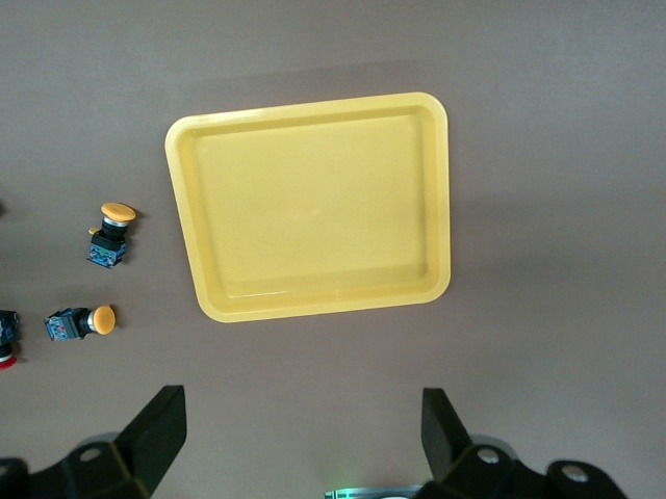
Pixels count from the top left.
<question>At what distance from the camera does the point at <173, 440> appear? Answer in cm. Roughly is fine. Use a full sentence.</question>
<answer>The point at <173, 440> is at a depth of 14 cm.</answer>
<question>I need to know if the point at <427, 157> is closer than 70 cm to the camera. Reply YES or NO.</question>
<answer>YES</answer>
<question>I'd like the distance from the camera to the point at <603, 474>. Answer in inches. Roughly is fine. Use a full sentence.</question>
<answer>From where the picture was taken, the point at <603, 474> is about 4 in away.</answer>
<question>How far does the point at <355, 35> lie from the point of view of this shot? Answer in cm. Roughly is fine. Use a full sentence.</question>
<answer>Along the camera's viewing axis, the point at <355, 35> is 47 cm out.</answer>
